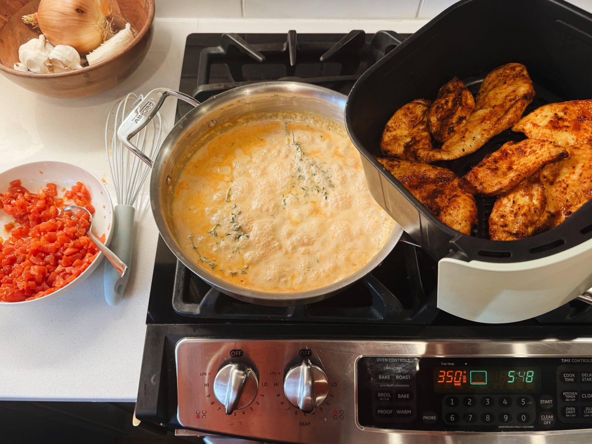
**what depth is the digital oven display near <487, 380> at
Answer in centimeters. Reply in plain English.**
Approximately 57.9 centimetres.

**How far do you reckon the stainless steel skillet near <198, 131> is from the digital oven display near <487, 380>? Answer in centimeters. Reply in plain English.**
I'd say 47.4 centimetres.

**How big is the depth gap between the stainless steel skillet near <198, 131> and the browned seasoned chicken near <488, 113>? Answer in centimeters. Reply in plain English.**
The stainless steel skillet near <198, 131> is farther by 13.2 centimetres.

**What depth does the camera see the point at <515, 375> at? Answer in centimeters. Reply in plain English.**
I'd say 58.2 centimetres.

